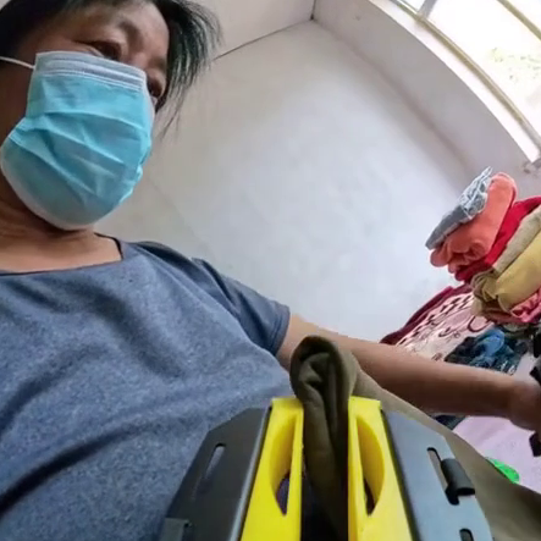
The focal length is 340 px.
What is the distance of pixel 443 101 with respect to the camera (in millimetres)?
2768

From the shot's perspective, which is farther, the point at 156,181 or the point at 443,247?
the point at 156,181

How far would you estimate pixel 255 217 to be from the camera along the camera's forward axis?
2.86m

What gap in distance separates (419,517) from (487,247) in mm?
1228

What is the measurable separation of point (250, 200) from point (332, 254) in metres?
0.80

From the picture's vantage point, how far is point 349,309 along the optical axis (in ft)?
8.79

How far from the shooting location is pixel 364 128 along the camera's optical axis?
3.03 meters

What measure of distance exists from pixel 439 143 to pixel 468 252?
2340 millimetres

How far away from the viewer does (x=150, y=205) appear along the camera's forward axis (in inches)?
115.31

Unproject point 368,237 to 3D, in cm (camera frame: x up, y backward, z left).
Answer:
(29.6, -280.7, -78.8)

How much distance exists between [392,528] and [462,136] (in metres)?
3.50

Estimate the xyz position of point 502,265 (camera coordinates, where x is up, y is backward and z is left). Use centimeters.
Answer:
(6.9, -102.7, -78.3)

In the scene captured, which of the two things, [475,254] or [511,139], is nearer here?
[475,254]

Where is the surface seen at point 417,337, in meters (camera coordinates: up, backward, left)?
(-0.389, -2.021, -0.930)

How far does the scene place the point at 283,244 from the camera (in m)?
2.81

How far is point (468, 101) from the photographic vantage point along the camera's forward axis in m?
2.55

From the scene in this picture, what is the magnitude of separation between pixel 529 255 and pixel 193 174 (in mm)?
2595

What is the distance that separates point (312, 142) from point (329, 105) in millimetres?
440

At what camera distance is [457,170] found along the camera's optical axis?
294.7 centimetres

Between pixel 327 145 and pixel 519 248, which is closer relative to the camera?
pixel 519 248

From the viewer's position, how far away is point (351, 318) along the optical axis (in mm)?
2664
